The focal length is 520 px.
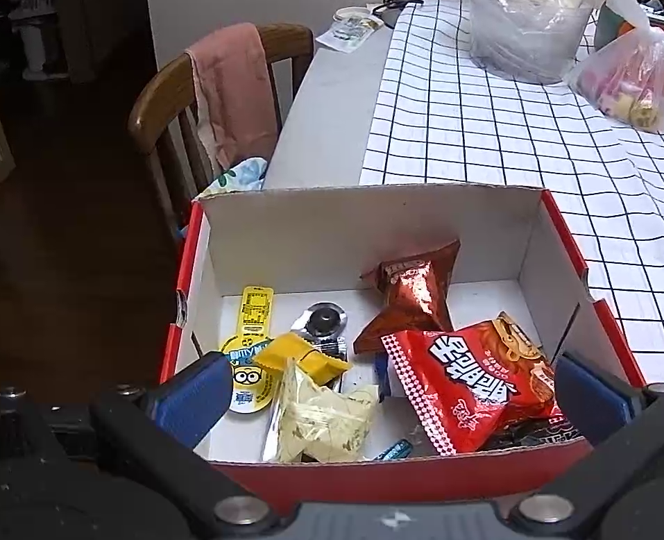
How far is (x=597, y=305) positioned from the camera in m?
0.31

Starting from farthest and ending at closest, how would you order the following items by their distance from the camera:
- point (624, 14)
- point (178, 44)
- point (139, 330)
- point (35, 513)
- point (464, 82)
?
1. point (139, 330)
2. point (178, 44)
3. point (464, 82)
4. point (624, 14)
5. point (35, 513)

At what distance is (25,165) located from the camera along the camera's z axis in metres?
1.96

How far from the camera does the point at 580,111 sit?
702 mm

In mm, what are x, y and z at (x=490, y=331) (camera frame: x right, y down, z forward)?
(108, 43, 345)

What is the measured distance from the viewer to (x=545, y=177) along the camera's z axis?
0.58m

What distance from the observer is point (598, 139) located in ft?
2.11

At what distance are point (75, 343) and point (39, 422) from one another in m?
1.41

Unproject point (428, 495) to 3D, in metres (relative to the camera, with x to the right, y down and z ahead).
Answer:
(0.052, 0.131, 0.277)

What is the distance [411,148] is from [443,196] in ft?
0.81

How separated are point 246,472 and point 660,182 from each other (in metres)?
0.62

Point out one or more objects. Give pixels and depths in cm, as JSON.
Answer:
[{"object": "snack-filled red box", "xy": [402, 486], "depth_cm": 27.0}]

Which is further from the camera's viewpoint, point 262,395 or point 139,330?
point 139,330

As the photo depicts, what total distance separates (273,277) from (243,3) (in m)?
0.93

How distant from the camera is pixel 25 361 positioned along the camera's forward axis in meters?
1.27

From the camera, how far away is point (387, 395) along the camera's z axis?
0.38 meters

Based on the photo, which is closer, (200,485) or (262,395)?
(200,485)

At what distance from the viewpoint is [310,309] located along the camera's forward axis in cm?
44.0
